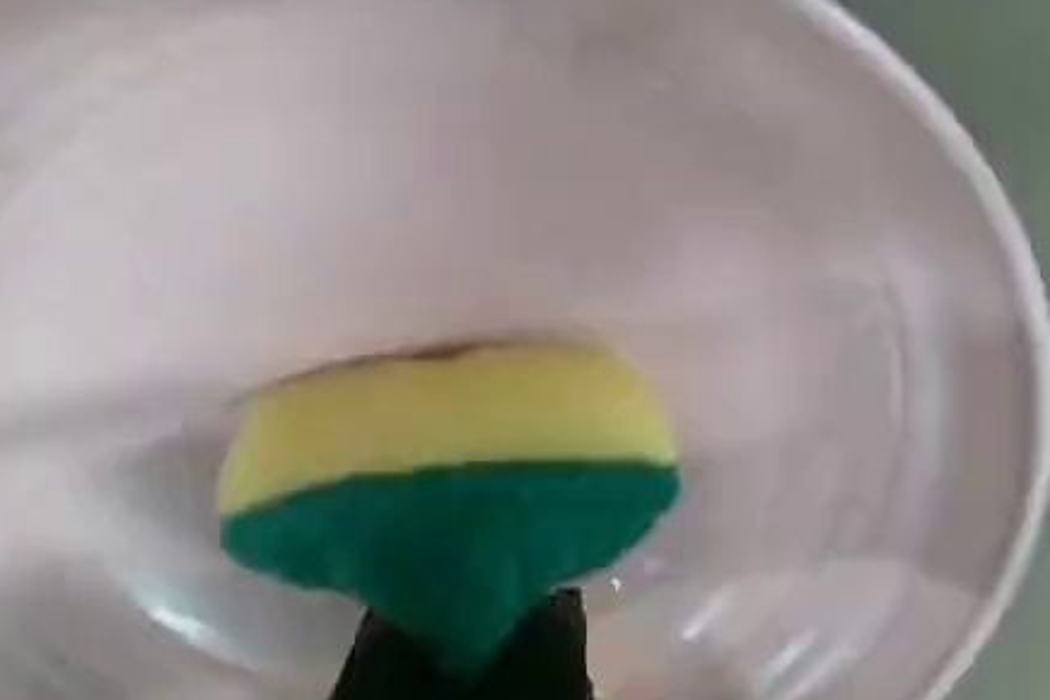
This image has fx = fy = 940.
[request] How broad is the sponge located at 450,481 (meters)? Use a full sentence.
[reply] The sponge located at 450,481 is roughly 0.059 meters across.
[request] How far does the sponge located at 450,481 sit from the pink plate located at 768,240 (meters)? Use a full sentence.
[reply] The Euclidean distance from the pink plate located at 768,240 to the sponge located at 450,481 measures 0.059 meters.
